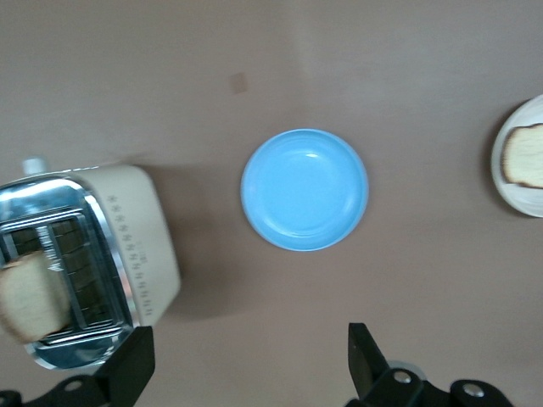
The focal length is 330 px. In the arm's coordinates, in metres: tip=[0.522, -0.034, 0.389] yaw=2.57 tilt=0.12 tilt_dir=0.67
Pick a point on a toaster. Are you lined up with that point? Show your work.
Toaster: pixel (95, 218)
Where the gripper would land: (276, 198)
Offset right in the image ≈ -0.206 m
Offset up in the image ≈ 0.009 m (as if seen from straight overhead; perspective puts the point's pixel below the landing spot)
Image right, in the arm's axes = (cos(yaw), sin(yaw)) = (cos(2.57), sin(2.57)) = (-0.841, 0.541)
Image up, in the arm's axes = (-sin(yaw), cos(yaw)) = (-0.541, -0.841)
Move = offset right × image right + offset up × image up = -0.206 × (-0.841, 0.541) + 0.009 × (-0.541, -0.841) = (0.168, -0.119) m
New position = tip + move = (0.522, -0.034) + (0.168, -0.119) = (0.690, -0.153) m
Length of the move = √(0.168² + (-0.119)²) = 0.206 m
Lined up (within 0.02 m)? 0.206 ≥ 0.02, so no
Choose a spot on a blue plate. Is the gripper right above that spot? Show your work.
Blue plate: pixel (304, 181)
Where the gripper would land: (276, 198)
Offset right in the image ≈ 0.046 m
Offset up in the image ≈ 0.026 m
Image right, in the arm's axes = (cos(yaw), sin(yaw)) = (cos(2.57), sin(2.57)) = (-0.841, 0.541)
Image up, in the arm's axes = (-sin(yaw), cos(yaw)) = (-0.541, -0.841)
Move = offset right × image right + offset up × image up = 0.046 × (-0.841, 0.541) + 0.026 × (-0.541, -0.841) = (-0.053, 0.003) m
New position = tip + move = (0.522, -0.034) + (-0.053, 0.003) = (0.469, -0.031) m
Length of the move = √((-0.053)² + 0.003²) = 0.053 m
Lined up (within 0.02 m)? 0.053 ≥ 0.02, so no
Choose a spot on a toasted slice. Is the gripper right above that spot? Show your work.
Toasted slice: pixel (35, 298)
Where the gripper would land: (276, 198)
Offset right in the image ≈ -0.282 m
Offset up in the image ≈ -0.084 m
Image right, in the arm's axes = (cos(yaw), sin(yaw)) = (cos(2.57), sin(2.57)) = (-0.841, 0.541)
Image up, in the arm's axes = (-sin(yaw), cos(yaw)) = (-0.541, -0.841)
Move = offset right × image right + offset up × image up = -0.282 × (-0.841, 0.541) + (-0.084) × (-0.541, -0.841) = (0.283, -0.082) m
New position = tip + move = (0.522, -0.034) + (0.283, -0.082) = (0.805, -0.116) m
Length of the move = √(0.283² + (-0.082)²) = 0.295 m
Lined up (within 0.02 m)? 0.295 ≥ 0.02, so no
